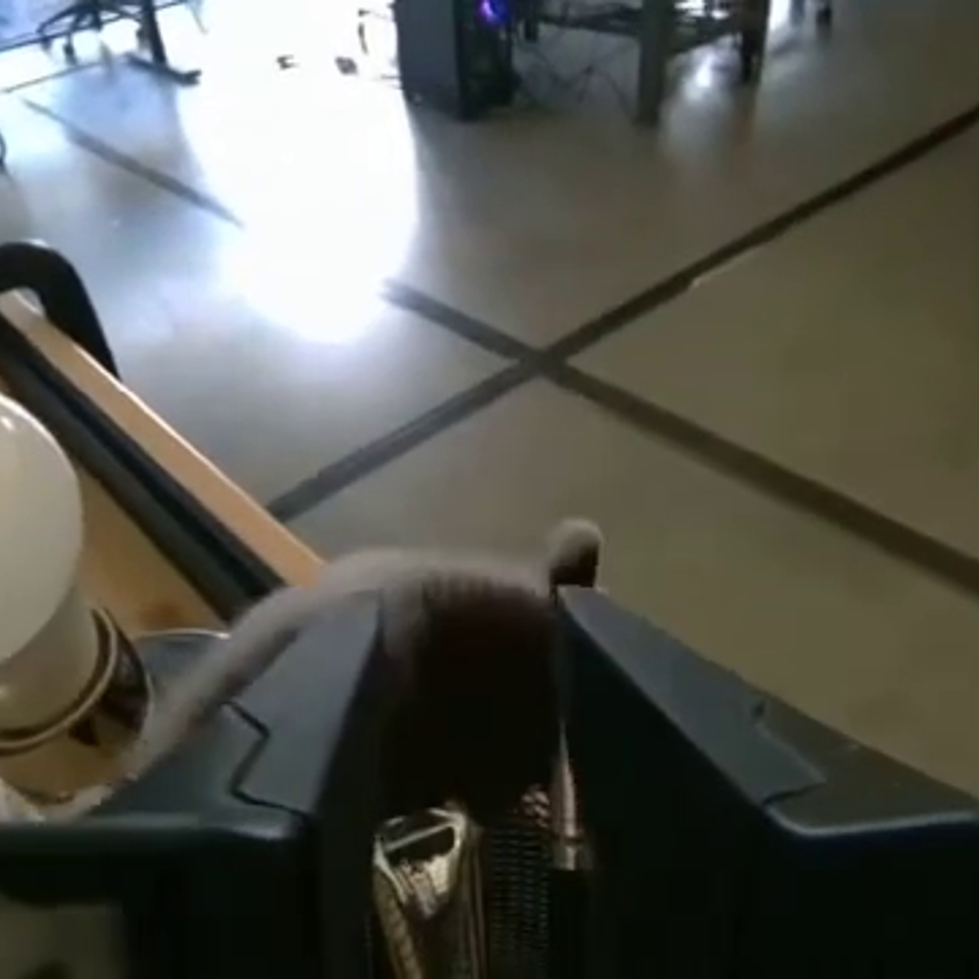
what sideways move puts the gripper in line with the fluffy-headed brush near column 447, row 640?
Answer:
0.4 cm left
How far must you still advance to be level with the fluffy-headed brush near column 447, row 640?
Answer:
0.9 cm
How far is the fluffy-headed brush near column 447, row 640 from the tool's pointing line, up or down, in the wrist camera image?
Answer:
0.6 cm down
